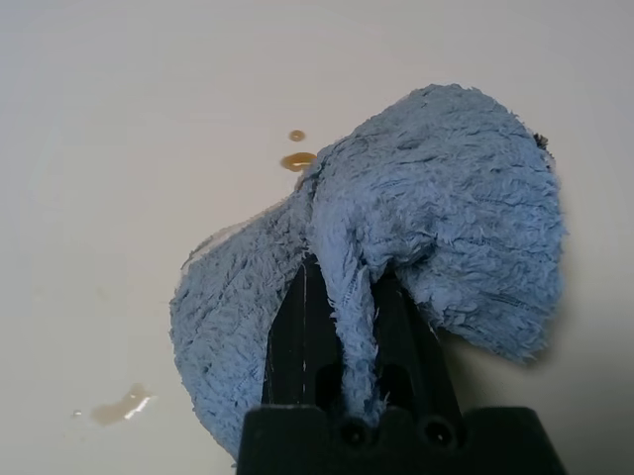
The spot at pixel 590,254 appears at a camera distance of 124 mm.
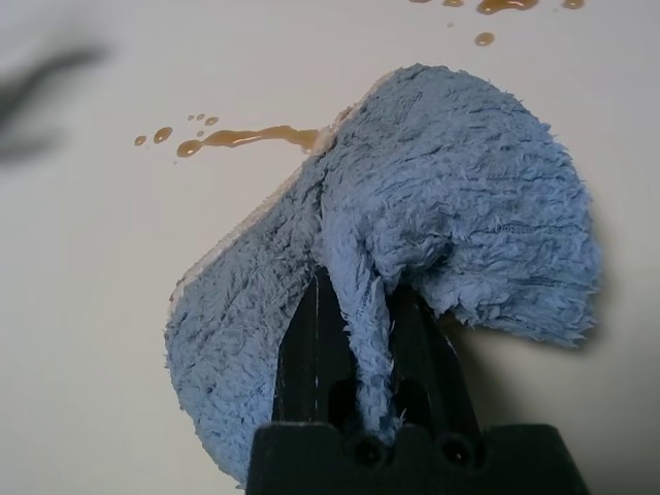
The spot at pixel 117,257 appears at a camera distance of 189 mm.
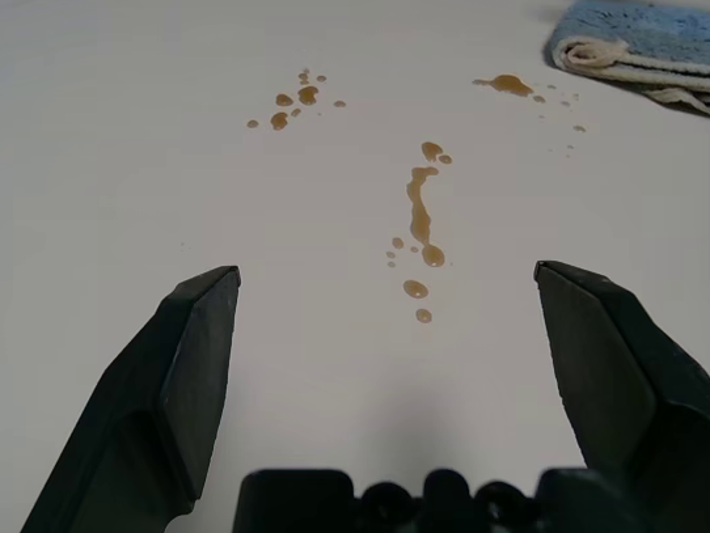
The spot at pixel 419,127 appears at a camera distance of 332 mm.
